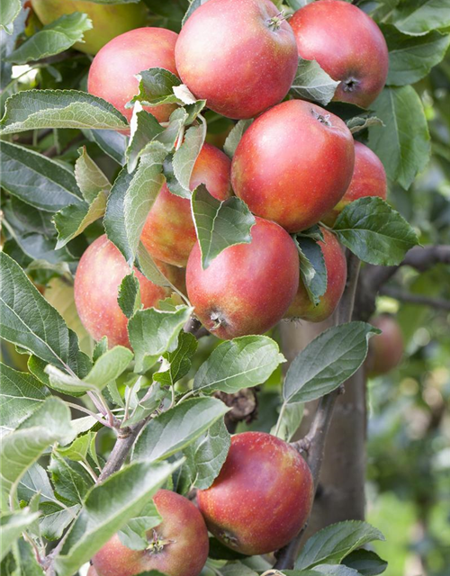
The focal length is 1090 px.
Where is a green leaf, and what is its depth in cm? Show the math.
Position in the image: (400, 134)
Endpoints: (396, 88), (406, 189)
Apparent span = √((406 − 396)² + (189 − 88)²) = 101 px
True span ≈ 7.1 cm
Depth = focal length × true span ÷ apparent span = 1090 × 7.1 ÷ 101 = 76.6 cm
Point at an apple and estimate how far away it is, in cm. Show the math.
Position in the image: (294, 165)
Endpoints: (262, 215), (325, 111)
Apparent span = √((325 − 262)² + (215 − 111)²) = 122 px
True span ≈ 6.6 cm
Depth = focal length × true span ÷ apparent span = 1090 × 6.6 ÷ 122 = 59.0 cm
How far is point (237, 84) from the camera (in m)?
0.587
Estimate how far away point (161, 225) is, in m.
0.608
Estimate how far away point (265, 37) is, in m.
0.585
